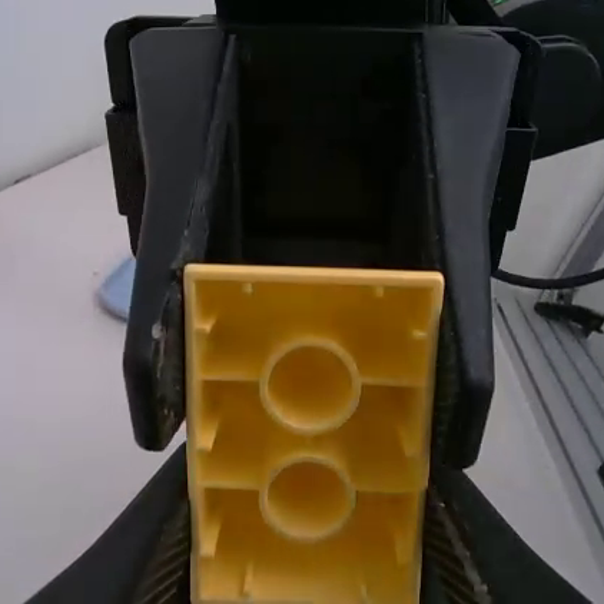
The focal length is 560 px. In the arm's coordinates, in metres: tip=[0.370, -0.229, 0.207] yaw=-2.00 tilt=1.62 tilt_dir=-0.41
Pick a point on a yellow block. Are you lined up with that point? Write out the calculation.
Yellow block: pixel (311, 359)
Spot straight below the gripper: (305, 468)
Offset right in the image ≈ -0.008 m
Offset up in the image ≈ -0.013 m, after correcting for the viewing angle (in raw pixels, the point is above the landing spot)
Image right, in the arm's axes = (cos(yaw), sin(yaw)) = (cos(-2.00), sin(-2.00)) = (-0.416, -0.909)
Image up, in the arm's axes = (-sin(yaw), cos(yaw)) = (0.909, -0.416)
Move = offset right × image right + offset up × image up = -0.008 × (-0.416, -0.909) + (-0.013) × (0.909, -0.416) = (-0.008, 0.013) m
New position = tip + move = (0.370, -0.229) + (-0.008, 0.013) = (0.362, -0.216) m
Distance to move = √((-0.008)² + 0.013²) = 0.015 m
Lined up (within 0.02 m)? 0.015 < 0.02, so yes
